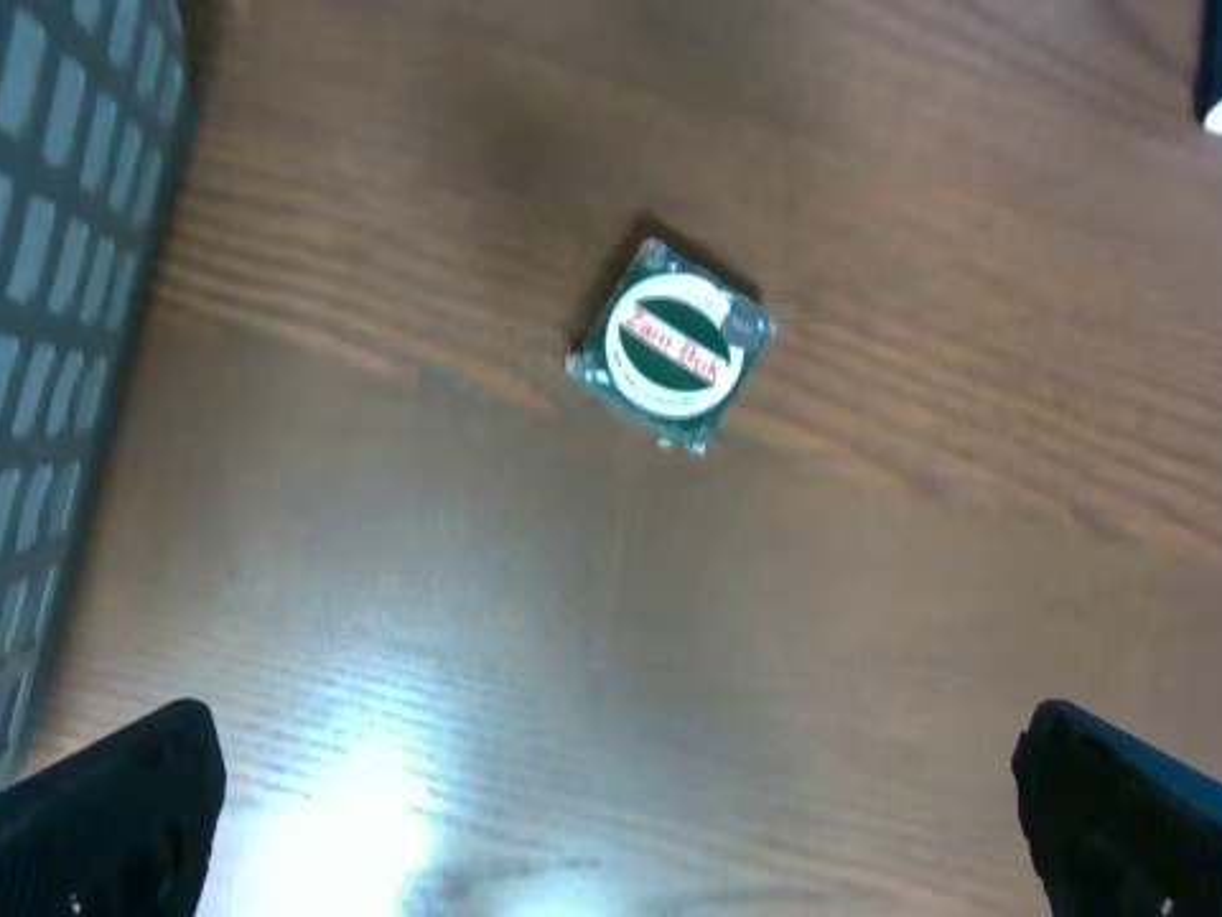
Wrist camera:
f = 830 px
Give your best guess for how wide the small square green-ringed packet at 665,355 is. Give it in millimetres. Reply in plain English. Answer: To fit around the small square green-ringed packet at 665,355, the fingers should spread 61 millimetres.
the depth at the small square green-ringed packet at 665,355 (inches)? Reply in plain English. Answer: The camera is separated from the small square green-ringed packet at 665,355 by 12.8 inches.
